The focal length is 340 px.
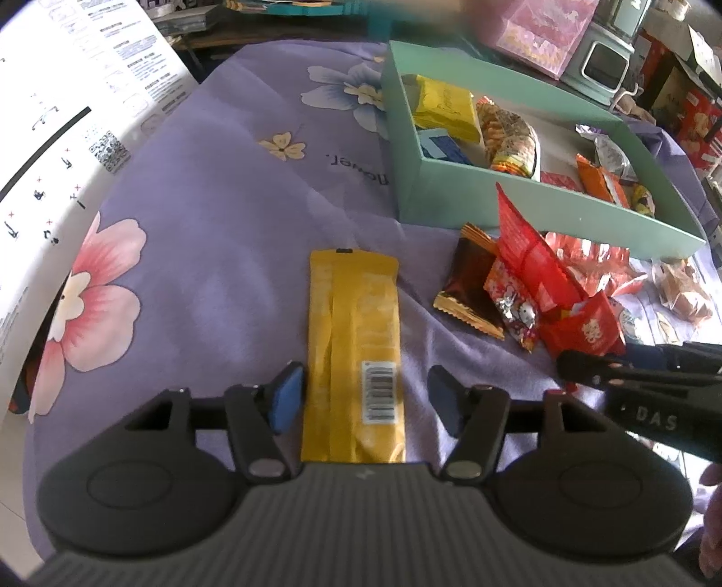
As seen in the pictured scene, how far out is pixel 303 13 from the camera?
1.198 feet

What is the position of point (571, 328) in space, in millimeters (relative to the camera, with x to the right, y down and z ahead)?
(127, 24, 175)

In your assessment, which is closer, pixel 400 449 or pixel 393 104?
pixel 400 449

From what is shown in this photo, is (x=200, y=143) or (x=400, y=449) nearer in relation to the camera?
(x=400, y=449)

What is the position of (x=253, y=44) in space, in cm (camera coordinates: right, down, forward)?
(-17.4, -38.5, 40.2)

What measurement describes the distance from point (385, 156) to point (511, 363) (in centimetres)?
19.1

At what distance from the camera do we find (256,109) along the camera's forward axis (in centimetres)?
28.1

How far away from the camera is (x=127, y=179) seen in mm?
226

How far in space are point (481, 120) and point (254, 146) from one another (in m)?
0.196

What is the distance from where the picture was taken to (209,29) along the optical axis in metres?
0.400

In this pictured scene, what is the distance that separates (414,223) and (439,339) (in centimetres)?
8.9

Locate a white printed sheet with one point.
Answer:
(67, 135)

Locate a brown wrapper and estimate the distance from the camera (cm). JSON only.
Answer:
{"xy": [469, 284], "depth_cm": 20.2}

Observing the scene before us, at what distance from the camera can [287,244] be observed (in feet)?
0.673

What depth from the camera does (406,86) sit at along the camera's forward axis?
1.135 ft

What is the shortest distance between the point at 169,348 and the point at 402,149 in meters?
0.206

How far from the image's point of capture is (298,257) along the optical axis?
0.660 feet

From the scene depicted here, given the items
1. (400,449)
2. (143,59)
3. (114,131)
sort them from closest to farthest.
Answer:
(400,449), (114,131), (143,59)

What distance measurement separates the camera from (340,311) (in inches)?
6.81

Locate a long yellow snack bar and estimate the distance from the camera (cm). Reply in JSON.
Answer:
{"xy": [354, 352], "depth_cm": 16.2}
